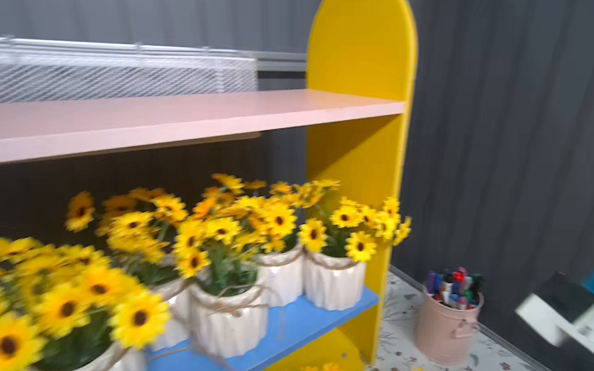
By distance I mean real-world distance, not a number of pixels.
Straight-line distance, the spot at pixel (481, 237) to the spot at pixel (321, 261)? 40.7 cm
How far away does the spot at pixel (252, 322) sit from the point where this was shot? 35.5 cm
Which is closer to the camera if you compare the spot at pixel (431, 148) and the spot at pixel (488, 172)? the spot at pixel (488, 172)
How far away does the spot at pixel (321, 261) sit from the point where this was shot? 41.3 cm
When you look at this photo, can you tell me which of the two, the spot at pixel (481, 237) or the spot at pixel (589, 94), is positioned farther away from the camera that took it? the spot at pixel (481, 237)
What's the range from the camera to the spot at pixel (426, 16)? 66.6 cm
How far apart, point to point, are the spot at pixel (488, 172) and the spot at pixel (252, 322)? 52.0 cm
